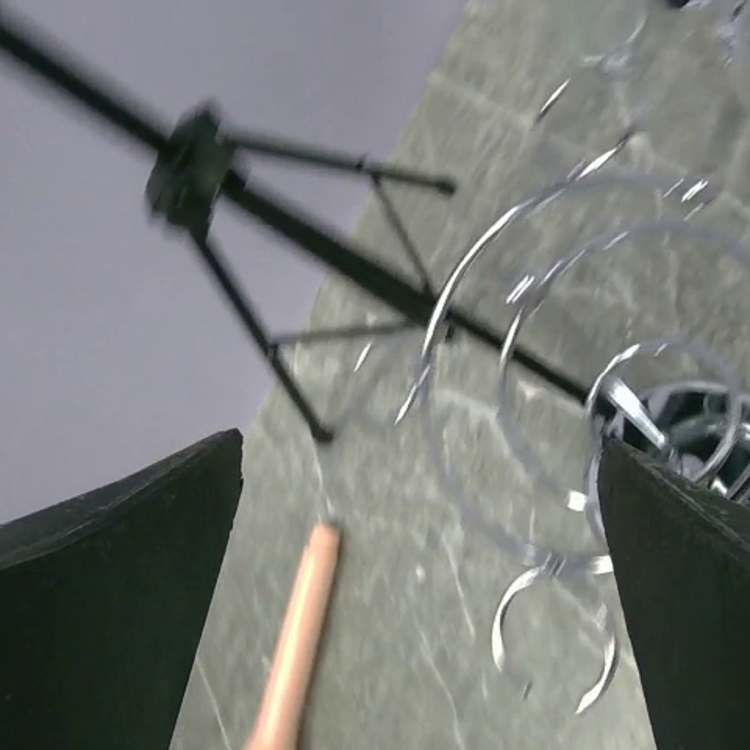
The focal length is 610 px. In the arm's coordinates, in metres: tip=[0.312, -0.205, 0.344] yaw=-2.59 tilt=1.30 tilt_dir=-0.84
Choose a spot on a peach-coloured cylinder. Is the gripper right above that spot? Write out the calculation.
Peach-coloured cylinder: pixel (297, 621)
Spot straight below the gripper: (690, 557)
Error right in the image ~ -0.321 m
Error up in the image ~ -0.046 m
Image right, in the arm's axes = (cos(yaw), sin(yaw)) = (cos(-2.59), sin(-2.59)) = (-0.852, -0.524)
Image up, in the arm's axes = (-sin(yaw), cos(yaw)) = (0.524, -0.852)
Move = error right * image right + error up * image up = -0.321 * (-0.852, -0.524) + (-0.046) * (0.524, -0.852) = (0.249, 0.207) m
New position = tip + move = (0.312, -0.205) + (0.249, 0.207) = (0.561, 0.002) m
Length of the move = sqrt(0.249**2 + 0.207**2) = 0.324 m
Lined up (within 0.02 m)? 0.324 >= 0.02, so no
